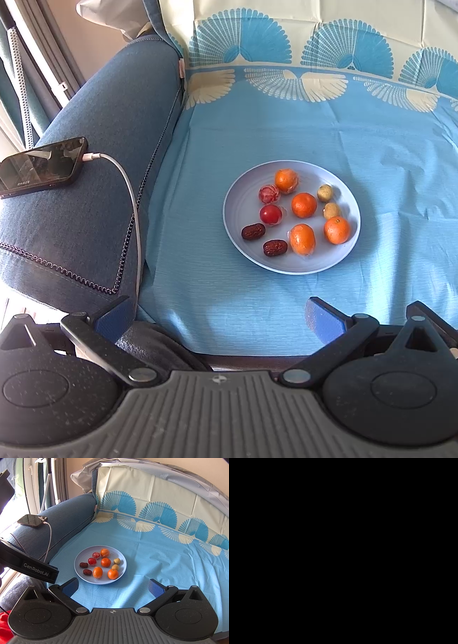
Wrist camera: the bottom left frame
Prompt: Estimate the camera's range to the pale blue plate at (x=121, y=558).
Response: ~17.4 inches

Prompt: The blue sofa armrest at (x=69, y=515) and the pale blue plate at (x=121, y=558): distance?
Response: ~13.7 inches

Prompt: Next: the phone at (x=32, y=520) or the blue sofa armrest at (x=69, y=515), which is closer to the camera?
Response: the phone

Prompt: The point at (x=58, y=568): less than 6.7 inches from camera?
Response: no

Prompt: How far into the scene is the point at (x=150, y=565), counting from the camera?
Response: ~17.3 inches

Prompt: What depth would a depth sensor at the camera report for the point at (x=196, y=495)?
Response: ~19.3 inches

Prompt: For this image, determine the depth of the point at (x=167, y=590).
Response: ~3.2 inches

Prompt: am i right that the point at (x=174, y=555) is further from camera than the point at (x=59, y=481)
Response: no

